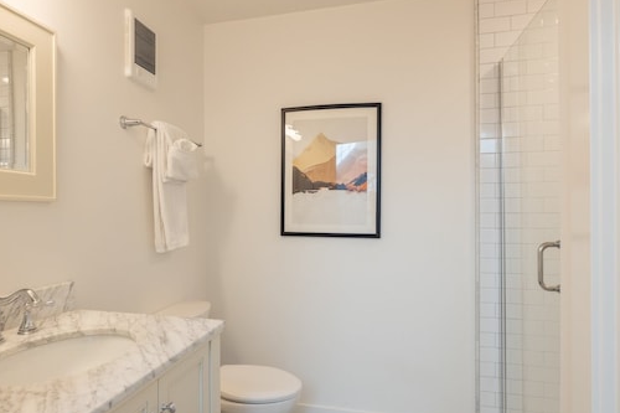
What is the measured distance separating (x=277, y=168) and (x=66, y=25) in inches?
48.7

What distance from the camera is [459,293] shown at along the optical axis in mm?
2059

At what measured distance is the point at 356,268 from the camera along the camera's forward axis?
2.16 metres

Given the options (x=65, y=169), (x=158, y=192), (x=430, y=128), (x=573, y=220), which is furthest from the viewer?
(x=430, y=128)

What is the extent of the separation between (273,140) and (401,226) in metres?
0.90

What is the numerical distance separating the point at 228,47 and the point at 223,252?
4.18ft

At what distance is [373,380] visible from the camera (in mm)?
2122

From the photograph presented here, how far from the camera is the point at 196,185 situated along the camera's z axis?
225 centimetres

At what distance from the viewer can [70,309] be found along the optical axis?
1.29 meters

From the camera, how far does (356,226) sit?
215 cm

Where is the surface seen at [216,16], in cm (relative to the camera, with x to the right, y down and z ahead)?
(-57, -115, 229)

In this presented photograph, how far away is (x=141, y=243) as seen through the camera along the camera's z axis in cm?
171

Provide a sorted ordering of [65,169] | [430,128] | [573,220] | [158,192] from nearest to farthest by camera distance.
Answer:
[573,220] → [65,169] → [158,192] → [430,128]

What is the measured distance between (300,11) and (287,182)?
39.7 inches

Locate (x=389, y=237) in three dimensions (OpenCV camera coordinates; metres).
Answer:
(0.44, 0.17, 2.13)

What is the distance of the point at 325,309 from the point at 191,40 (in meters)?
1.77

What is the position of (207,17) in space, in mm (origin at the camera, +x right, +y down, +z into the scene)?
(-628, -1147, 2302)

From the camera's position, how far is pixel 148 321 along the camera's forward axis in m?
1.18

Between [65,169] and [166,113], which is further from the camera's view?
[166,113]

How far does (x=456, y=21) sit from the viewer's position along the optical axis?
209 centimetres

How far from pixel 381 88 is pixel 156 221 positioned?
1.40 metres

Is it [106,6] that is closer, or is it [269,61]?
[106,6]

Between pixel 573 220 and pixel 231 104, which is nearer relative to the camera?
pixel 573 220
